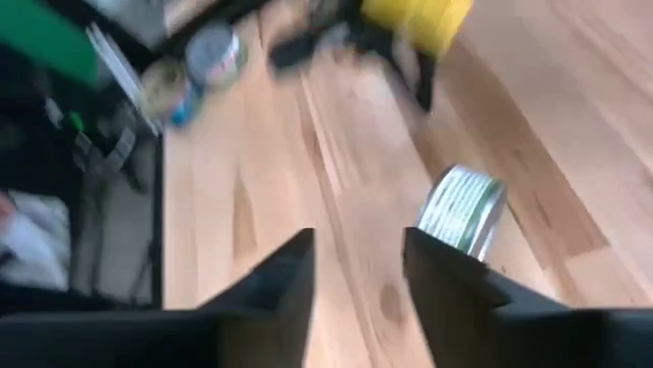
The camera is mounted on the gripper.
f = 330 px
Let me know how far beyond the surface at (425, 193) the surface at (192, 158) sits along the viewing direction. No need to be exact. Roughly 15 cm.
Find the difference in distance from the camera, the surface at (243, 57) versus the surface at (434, 210). No need to be exact. 26 cm more distance.
Work out how far the surface at (571, 135) is from the surface at (368, 184). No need to be exact. 16 cm or so.
What is the direct line distance between the surface at (425, 193) and the surface at (243, 57)? No need to be exact. 32 cm
how far the surface at (623, 75) from the surface at (434, 210)
No need to be exact. ~19 cm
camera to the surface at (368, 184) distance pls
No need to be exact. Somewhere near 30 cm.
